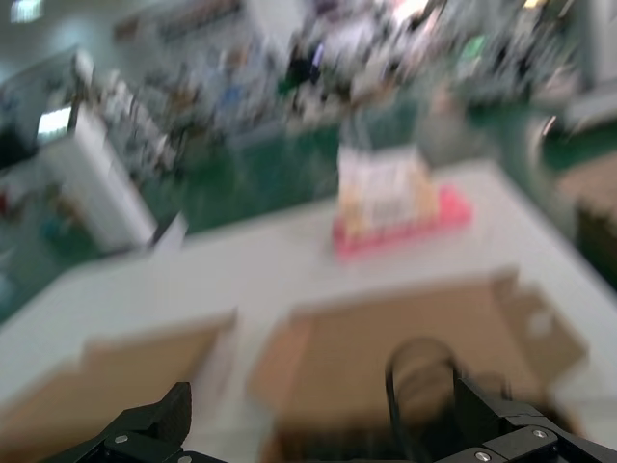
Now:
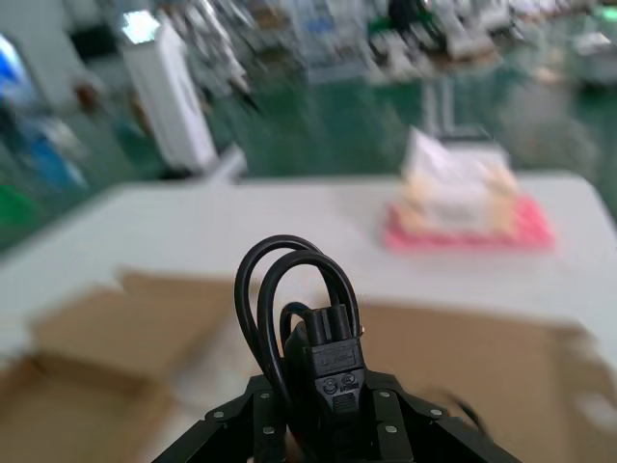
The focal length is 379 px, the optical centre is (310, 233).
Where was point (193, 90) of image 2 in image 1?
[120, 171]
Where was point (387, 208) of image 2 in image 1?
[331, 223]
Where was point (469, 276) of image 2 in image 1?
[415, 259]
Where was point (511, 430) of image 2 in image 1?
[478, 359]
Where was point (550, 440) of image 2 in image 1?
[509, 355]
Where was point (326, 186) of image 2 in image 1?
[271, 221]
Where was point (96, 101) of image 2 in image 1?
[16, 206]
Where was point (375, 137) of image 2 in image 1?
[307, 182]
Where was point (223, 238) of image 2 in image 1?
[183, 289]
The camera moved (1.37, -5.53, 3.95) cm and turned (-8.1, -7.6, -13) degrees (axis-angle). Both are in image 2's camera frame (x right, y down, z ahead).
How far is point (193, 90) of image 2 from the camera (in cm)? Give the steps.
Match in image 1: (120, 171)
Lens distortion: small
Without the rotation = (120, 171) rotated by (8.1, 7.6, 13) degrees = (197, 84)
Shift in y = 84 − 90 = -6 px, too small to triangulate
Estimated depth ≈ 236.6 cm
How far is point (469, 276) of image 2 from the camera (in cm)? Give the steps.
Match in image 1: (415, 259)
Lens distortion: small
Without the rotation = (415, 259) rotated by (8.1, 7.6, 13) degrees = (468, 235)
Shift in y = 235 − 276 = -41 px
Pixels from centre = 235 − 233 = 2 px
Depth = (focal length × move down − pixels from centre × move ahead) / shift = (379 × (-5.53) − 2 × 3.95) / (-41) = (-2095.87 − 7.9) / (-41) = -2103.77 / (-41) = 51.3 cm
